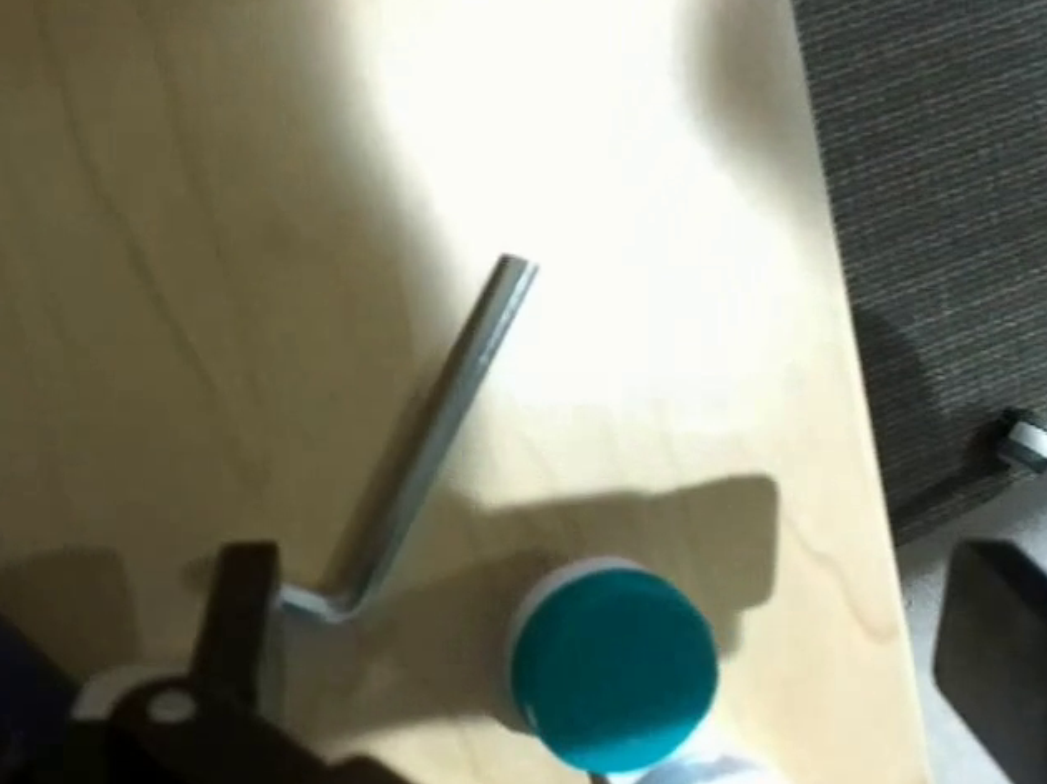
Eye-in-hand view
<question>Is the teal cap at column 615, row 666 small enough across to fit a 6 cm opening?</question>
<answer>yes</answer>
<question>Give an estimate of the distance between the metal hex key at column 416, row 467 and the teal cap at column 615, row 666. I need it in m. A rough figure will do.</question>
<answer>0.04 m</answer>
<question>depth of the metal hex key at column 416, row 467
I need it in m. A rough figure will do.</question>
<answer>0.18 m</answer>
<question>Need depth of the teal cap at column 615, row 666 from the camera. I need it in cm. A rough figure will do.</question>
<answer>18 cm</answer>
